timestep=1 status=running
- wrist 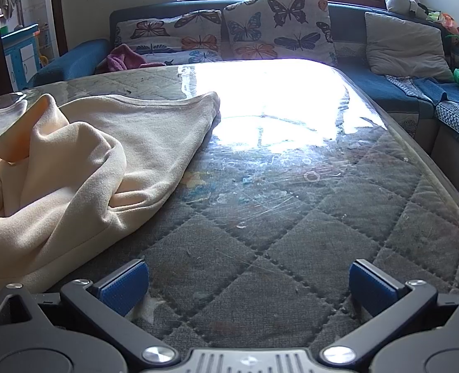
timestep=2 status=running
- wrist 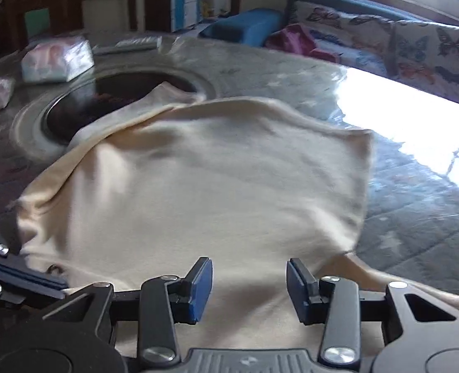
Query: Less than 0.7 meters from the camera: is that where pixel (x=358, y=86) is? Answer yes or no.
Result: Yes
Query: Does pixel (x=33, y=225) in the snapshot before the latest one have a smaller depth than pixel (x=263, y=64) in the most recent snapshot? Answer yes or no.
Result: Yes
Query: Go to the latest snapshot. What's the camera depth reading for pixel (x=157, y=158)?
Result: Approx. 0.303 meters
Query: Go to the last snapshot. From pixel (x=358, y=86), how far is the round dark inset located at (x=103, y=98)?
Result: Approx. 0.419 meters
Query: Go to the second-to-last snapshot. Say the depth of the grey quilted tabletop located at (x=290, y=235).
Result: Approx. 0.179 meters
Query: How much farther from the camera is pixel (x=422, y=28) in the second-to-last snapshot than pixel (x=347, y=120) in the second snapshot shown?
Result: 1.104 meters
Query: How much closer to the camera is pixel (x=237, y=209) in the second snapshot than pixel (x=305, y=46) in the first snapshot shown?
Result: 1.304 meters
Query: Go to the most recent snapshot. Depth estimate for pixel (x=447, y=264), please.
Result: Approx. 0.214 meters
